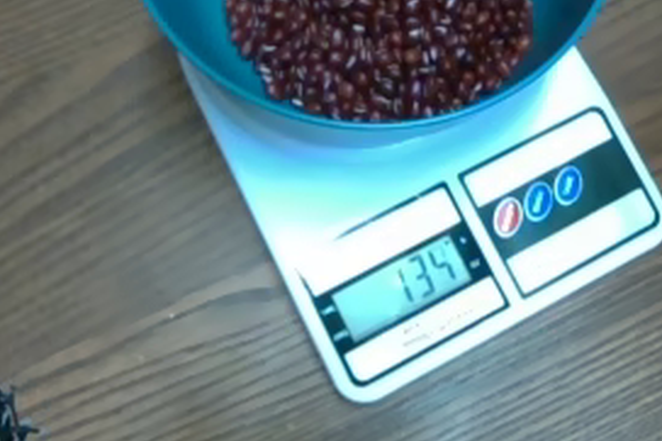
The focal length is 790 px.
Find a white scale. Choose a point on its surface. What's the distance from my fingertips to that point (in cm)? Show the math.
Where the fingertips would meet: at (396, 429), depth ≈ 9.5 cm
White scale: at (436, 230), depth ≈ 31.8 cm
Ahead = object depth - fingertip depth = 31.8 - 9.5 = 22.3 cm
Right of the fingertips ≈ 1.4 cm
Down from the fingertips ≈ -0.1 cm
Distance = sqrt(ahead^2 + right^2 + down^2) = sqrt(22.3^2 + 1.4^2 + (-0.1)^2) = 22.3 cm
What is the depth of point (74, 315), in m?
0.320
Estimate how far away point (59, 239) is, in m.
0.329
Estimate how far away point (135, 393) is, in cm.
31.3
